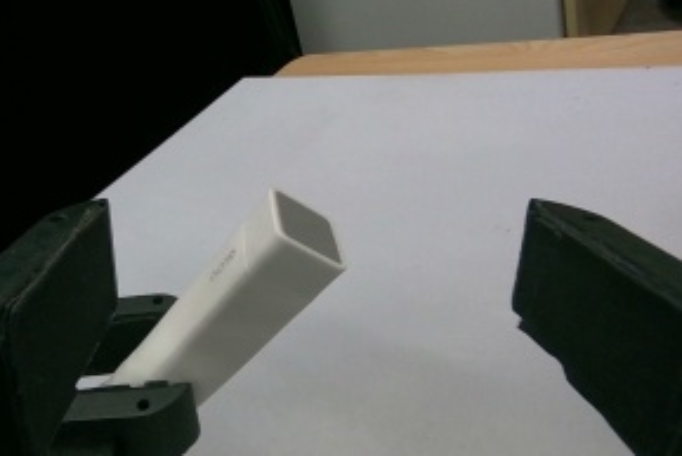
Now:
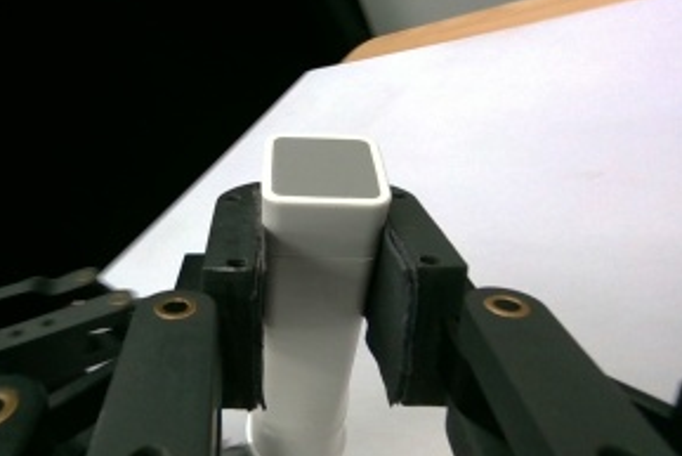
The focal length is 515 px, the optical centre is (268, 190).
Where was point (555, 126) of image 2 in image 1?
[473, 178]
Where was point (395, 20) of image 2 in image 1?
[322, 31]
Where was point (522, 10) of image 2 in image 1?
[448, 57]
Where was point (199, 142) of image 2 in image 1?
[114, 127]
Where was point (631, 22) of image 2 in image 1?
[541, 91]
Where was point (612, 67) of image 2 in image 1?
[524, 130]
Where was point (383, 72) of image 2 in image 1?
[318, 94]
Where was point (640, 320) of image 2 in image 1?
[534, 368]
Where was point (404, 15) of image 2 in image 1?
[331, 28]
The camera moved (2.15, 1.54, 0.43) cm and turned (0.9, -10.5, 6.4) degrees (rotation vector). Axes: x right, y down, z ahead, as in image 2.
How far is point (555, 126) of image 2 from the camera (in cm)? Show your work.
Match in image 1: (473, 178)
Lens distortion: small
Without the rotation = (473, 178) rotated by (-0.9, 10.5, -6.4) degrees = (589, 155)
Disparity in x = 589 - 555 = 34 px
Pixels from centre = 589 - 268 = 321 px
Depth = (focal length * move right - pixels from centre * move ahead) / disparity = (515 * 2.15 - 321 * 0.43) / 34 = (1107.25 - 138.03) / 34 = 969.22 / 34 = 28.5 cm
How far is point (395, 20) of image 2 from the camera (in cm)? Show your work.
Match in image 1: (322, 31)
Lens distortion: small
Without the rotation = (322, 31) rotated by (-0.9, 10.5, -6.4) degrees = (401, 24)
Disparity in x = 401 - 395 = 6 px, too small to triangulate
Depth by eye ~ 176.1 cm
